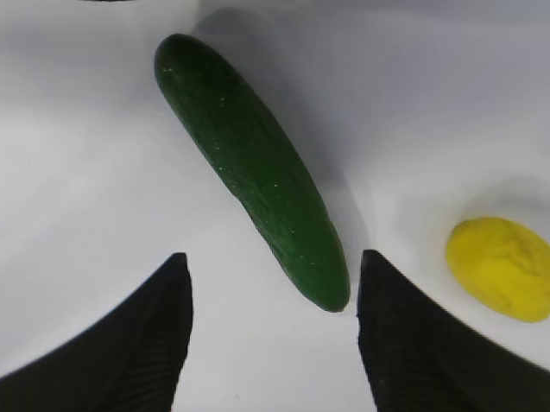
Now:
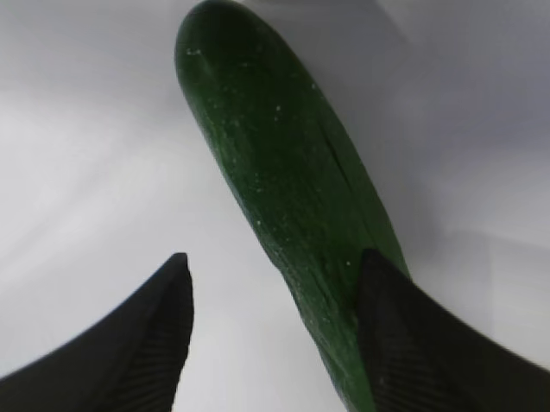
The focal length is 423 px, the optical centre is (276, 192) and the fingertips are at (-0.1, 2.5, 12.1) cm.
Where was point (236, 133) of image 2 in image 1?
[200, 116]
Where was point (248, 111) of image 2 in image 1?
[204, 102]
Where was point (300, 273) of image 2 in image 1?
[248, 194]
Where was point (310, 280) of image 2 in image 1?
[254, 198]
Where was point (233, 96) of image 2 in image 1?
[195, 94]
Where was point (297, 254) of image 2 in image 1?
[245, 184]
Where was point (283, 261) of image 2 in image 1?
[237, 190]
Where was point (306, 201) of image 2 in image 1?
[247, 151]
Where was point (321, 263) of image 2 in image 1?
[259, 186]
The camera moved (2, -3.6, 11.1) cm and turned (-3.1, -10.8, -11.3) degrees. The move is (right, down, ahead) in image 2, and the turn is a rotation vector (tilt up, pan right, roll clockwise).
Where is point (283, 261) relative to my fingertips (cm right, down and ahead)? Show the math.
Match in image 1: (237, 190)
Lens distortion: small
With the camera's turn undone = (237, 190) rotated by (3.1, 10.8, 11.3) degrees = (320, 167)
Disparity in y = 167 - 261 = -94 px
Pixels from centre = 167 - 192 = -25 px
Depth = (focal length * move down - pixels from centre * move ahead) / disparity = (423 * (-3.6) - (-25) * 11.1) / (-94) = (-1522.8 - (-277.5)) / (-94) = -1245.3 / (-94) = 13.2 cm
Right of the camera = (x - centre x) * depth / focal length = (283 - 276) * 13.2 / 423 = 0.2 cm
Down from the camera = (y - centre y) * depth / focal length = (261 - 192) * 13.2 / 423 = 2.2 cm
Offset = (right, down, depth) - fingertips = (0.2, 2.2, 13.2) - (-0.1, 2.5, 12.1) = (0.3, -0.3, 1.1) cm
Between the fingers? maybe
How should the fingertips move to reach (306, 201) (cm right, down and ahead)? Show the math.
Match in image 1: (247, 151)
Lens distortion: small
With the camera's turn undone = (247, 151) rotated by (3.1, 10.8, 11.3) degrees = (338, 130)
Disparity in y = 130 - 201 = -71 px
Pixels from centre = 130 - 192 = -62 px
Depth = (focal length * move down - pixels from centre * move ahead) / disparity = (423 * (-3.6) - (-62) * 11.1) / (-71) = (-1522.8 - (-688.2)) / (-71) = -834.6 / (-71) = 11.8 cm
Right of the camera = (x - centre x) * depth / focal length = (306 - 276) * 11.8 / 423 = 0.8 cm
Down from the camera = (y - centre y) * depth / focal length = (201 - 192) * 11.8 / 423 = 0.3 cm
Offset = (right, down, depth) - fingertips = (0.8, 0.3, 11.8) - (-0.1, 2.5, 12.1) = (0.9, -2.2, -0.3) cm
Between the fingers? no
